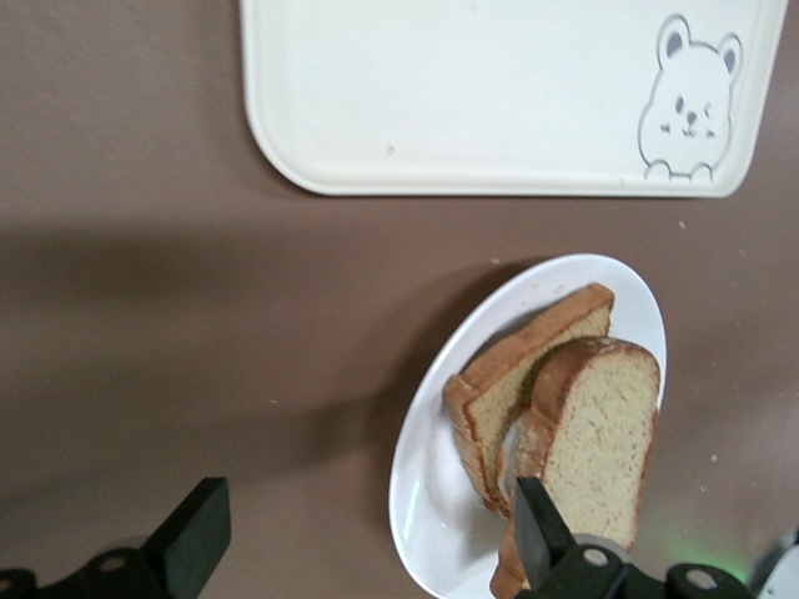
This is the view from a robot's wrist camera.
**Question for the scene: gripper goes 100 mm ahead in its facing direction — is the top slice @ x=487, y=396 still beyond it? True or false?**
False

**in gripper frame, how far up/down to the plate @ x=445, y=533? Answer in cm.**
Go 8.1 cm down.

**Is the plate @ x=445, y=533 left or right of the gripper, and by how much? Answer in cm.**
Roughly 3.4 cm right for the plate @ x=445, y=533.

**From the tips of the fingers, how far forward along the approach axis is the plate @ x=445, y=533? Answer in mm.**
The plate @ x=445, y=533 is 110 mm ahead.

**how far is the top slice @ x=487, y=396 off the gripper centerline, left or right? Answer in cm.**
Probably 5.2 cm right.

